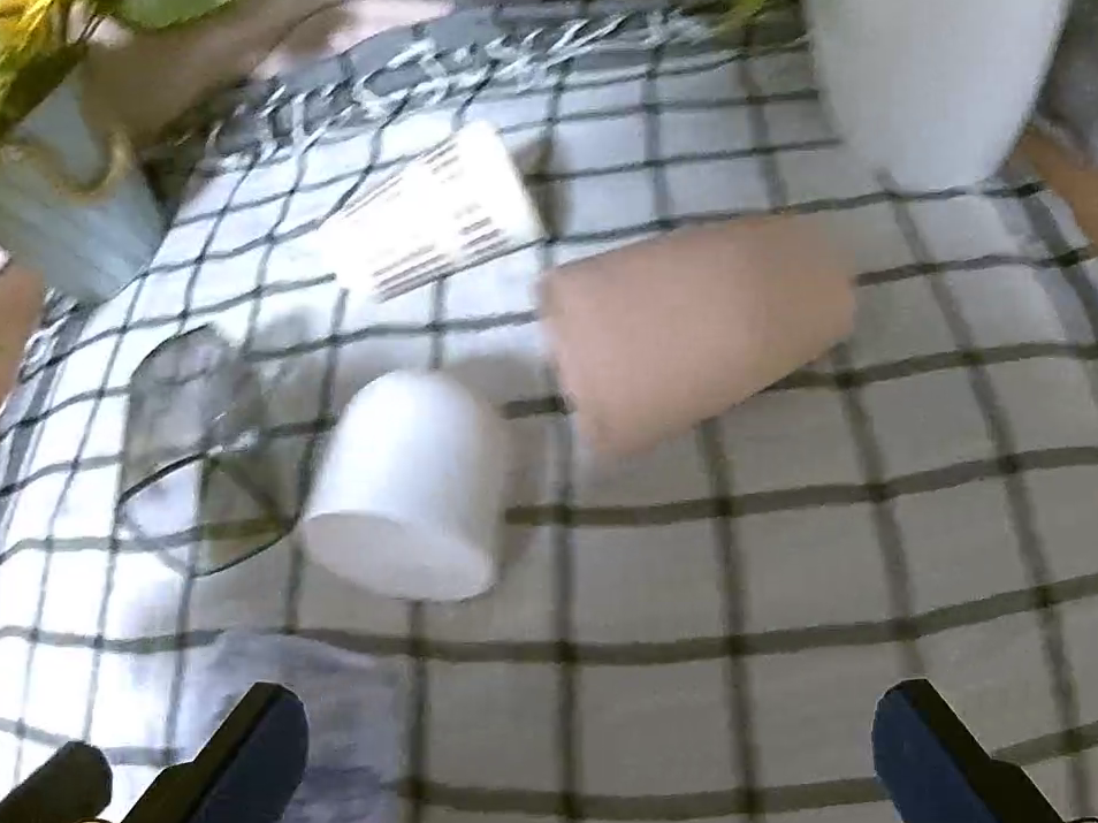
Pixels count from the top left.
Tell me the width of the white cup at 403,510 in the real world.
around 6.3 centimetres
Compare the depth of the sunflower pot at 58,193 and the white plant pot at 933,22; which is closer to the camera?
the white plant pot
